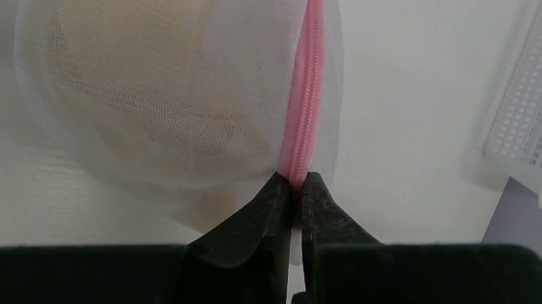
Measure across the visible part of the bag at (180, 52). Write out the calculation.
Actual size ≈ 21.1 cm
Edge pixels: (14, 52), (342, 52)
Apparent size = 342 − 14 = 328 px
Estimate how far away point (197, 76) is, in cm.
23.0
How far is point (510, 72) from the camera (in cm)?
53.6
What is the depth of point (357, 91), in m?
0.340
